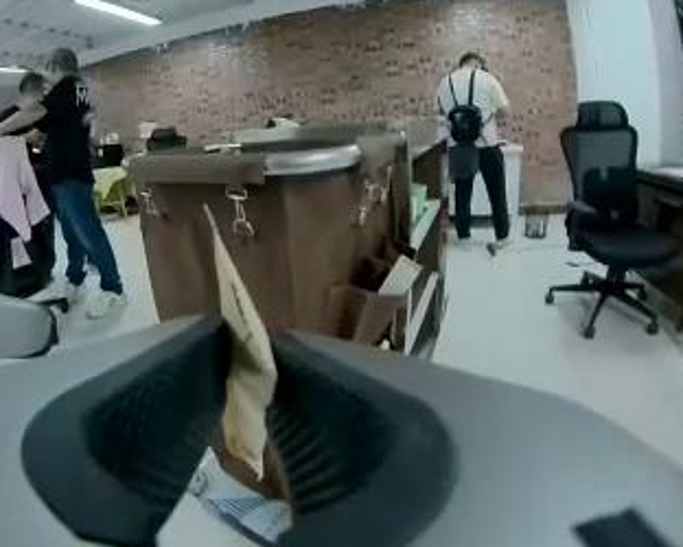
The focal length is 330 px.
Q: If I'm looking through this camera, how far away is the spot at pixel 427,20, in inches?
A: 112.5 inches.
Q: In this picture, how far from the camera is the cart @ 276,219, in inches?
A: 14.2 inches.
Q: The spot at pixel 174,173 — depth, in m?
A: 0.371 metres.
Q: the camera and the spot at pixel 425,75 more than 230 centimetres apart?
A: Yes.
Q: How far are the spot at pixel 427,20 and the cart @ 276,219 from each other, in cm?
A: 369.0 centimetres.
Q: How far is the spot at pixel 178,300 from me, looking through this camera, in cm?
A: 53.3 centimetres.
